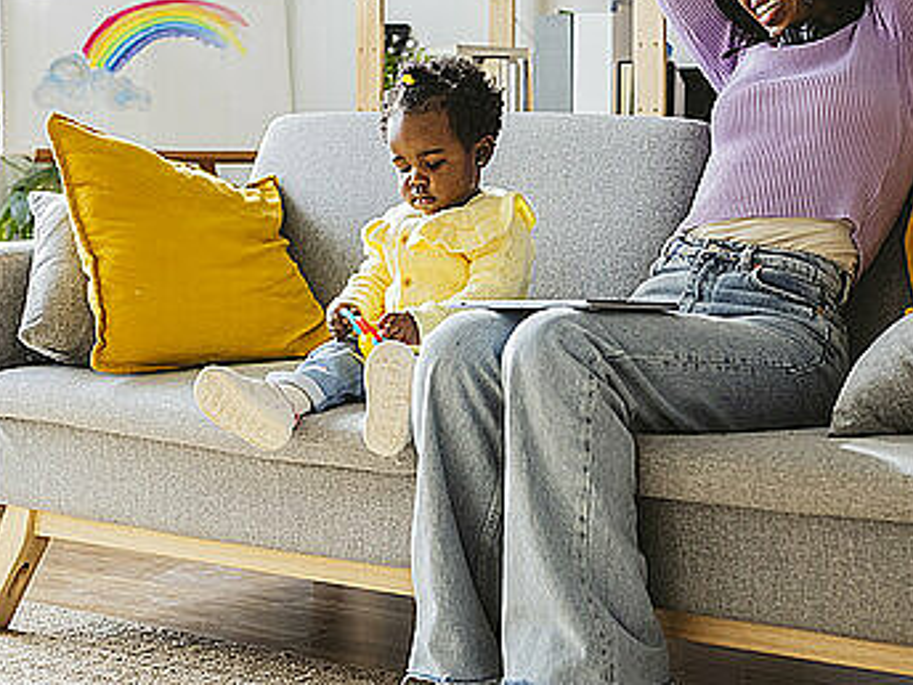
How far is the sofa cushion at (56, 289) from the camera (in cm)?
290.8
